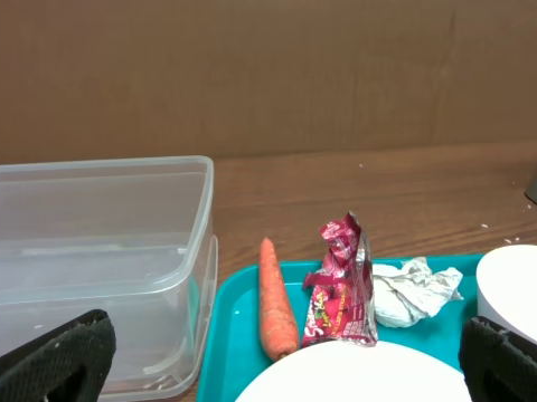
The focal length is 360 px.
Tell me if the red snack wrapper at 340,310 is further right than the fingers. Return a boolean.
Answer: True
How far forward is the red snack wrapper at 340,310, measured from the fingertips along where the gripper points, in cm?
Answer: 15.5 cm
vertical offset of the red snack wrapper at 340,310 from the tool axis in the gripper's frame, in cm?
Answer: Down by 13.7 cm
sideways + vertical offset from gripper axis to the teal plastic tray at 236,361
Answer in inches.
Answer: Left by 1.5 in; down by 6.2 in
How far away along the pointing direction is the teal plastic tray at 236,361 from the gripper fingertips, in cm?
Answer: 12.3 cm
